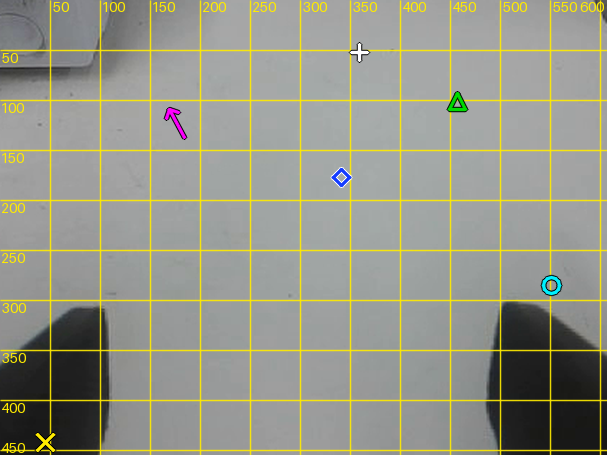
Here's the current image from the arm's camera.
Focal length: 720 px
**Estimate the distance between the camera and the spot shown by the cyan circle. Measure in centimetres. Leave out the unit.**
42.4

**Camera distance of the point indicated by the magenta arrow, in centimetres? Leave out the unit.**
50.8

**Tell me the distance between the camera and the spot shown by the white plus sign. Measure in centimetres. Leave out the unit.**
55.2

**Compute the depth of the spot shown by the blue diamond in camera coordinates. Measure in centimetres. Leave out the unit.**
47.1

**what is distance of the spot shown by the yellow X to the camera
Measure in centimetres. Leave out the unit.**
9.4

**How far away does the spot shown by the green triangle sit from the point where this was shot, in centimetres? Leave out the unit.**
52.0

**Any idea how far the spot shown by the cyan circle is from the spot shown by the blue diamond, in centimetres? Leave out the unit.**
14.5

